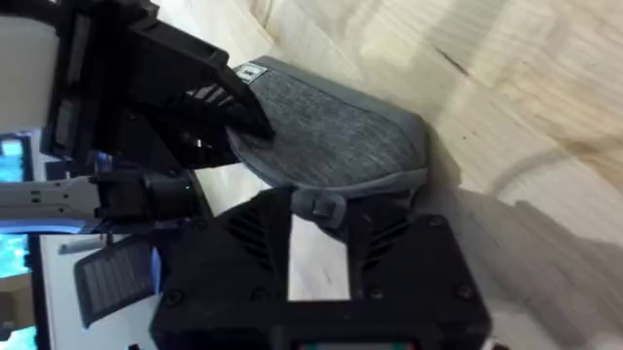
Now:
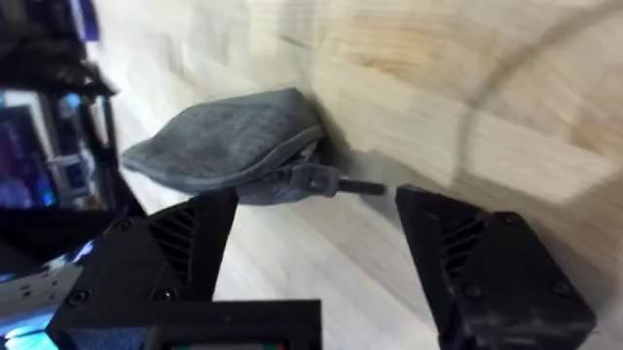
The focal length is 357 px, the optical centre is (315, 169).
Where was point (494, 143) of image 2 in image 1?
out of view
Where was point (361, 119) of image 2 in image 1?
[516, 191]
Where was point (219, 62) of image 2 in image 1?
[327, 35]
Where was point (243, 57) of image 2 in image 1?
[367, 46]
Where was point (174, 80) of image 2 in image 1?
[251, 24]
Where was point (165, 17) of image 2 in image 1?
out of view
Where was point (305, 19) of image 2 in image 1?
[486, 48]
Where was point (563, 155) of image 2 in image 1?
out of view
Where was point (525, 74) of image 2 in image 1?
out of view
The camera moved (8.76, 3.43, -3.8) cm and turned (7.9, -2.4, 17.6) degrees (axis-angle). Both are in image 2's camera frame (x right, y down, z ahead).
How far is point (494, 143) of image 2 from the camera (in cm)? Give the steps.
Same point in image 1: out of view, so can't triangulate
Estimated depth ≈ 16.0 cm
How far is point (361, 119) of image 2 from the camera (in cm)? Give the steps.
Same point in image 1: (516, 191)
Lens distortion: small
With the camera's turn undone = (516, 191) rotated by (-7.9, 2.4, -17.6) degrees = (542, 175)
Parallax in x = 542 - 361 = 181 px
Pixels from centre = 542 - 315 = 227 px
Depth = (focal length × move right - pixels from centre × move ahead) / parallax = (357 × 8.76 - 227 × (-3.8)) / 181 = (3127.32 - (-862.6)) / 181 = 3989.92 / 181 = 22.0 cm
